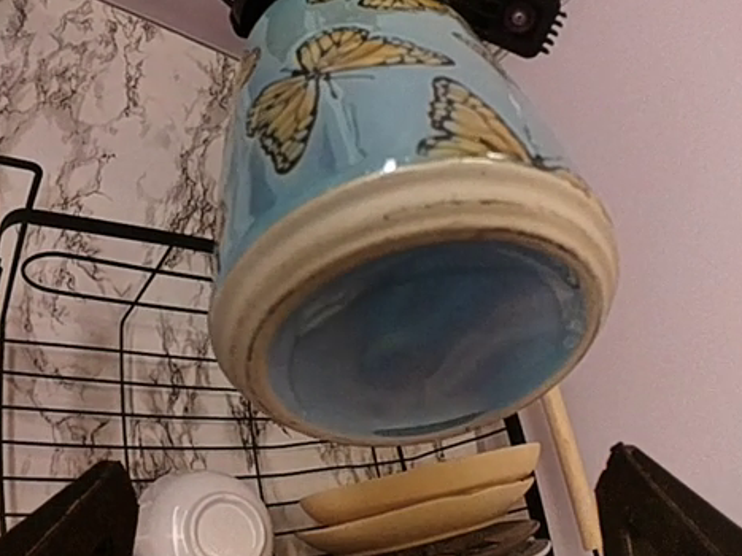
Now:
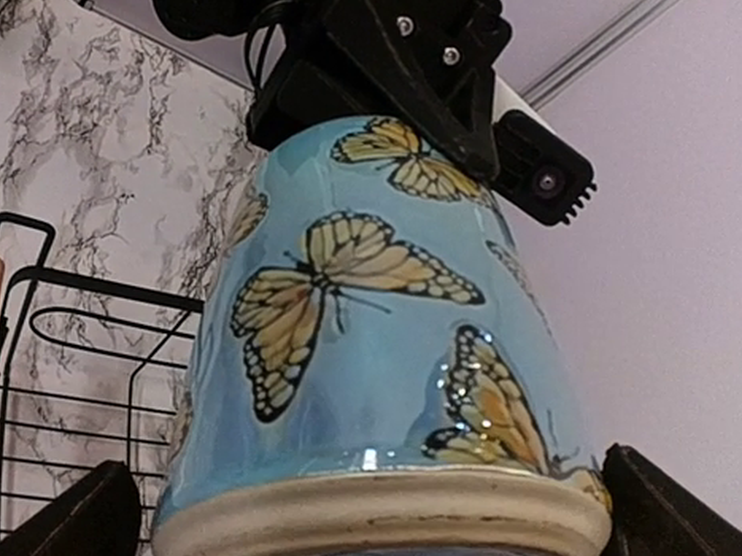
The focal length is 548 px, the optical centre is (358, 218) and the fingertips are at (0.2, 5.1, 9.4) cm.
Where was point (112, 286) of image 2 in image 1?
[100, 225]
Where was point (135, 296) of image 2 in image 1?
[124, 234]
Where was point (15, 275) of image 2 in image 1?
[6, 217]
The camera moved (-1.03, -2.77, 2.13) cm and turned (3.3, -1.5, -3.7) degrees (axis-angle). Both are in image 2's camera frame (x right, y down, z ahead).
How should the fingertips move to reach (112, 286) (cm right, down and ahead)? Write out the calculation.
Match in image 1: (100, 225)
Lens distortion: too large to triangulate
Depth by eye ≈ 29.3 cm
Right of the camera ≈ -14.2 cm
Down from the camera ≈ 3.9 cm
From the fingertips = (right, down, depth) − fingertips = (-14.2, 3.9, 29.3) − (0.2, 5.1, 9.4) = (-14.4, -1.2, 19.9) cm
Between the fingers? no
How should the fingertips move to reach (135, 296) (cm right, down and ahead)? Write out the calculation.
Match in image 1: (124, 234)
Lens distortion: too large to triangulate
Depth by eye ≈ 30.4 cm
Right of the camera ≈ -13.1 cm
Down from the camera ≈ 4.6 cm
From the fingertips = (right, down, depth) − fingertips = (-13.1, 4.6, 30.4) − (0.2, 5.1, 9.4) = (-13.3, -0.5, 21.0) cm
Between the fingers? no
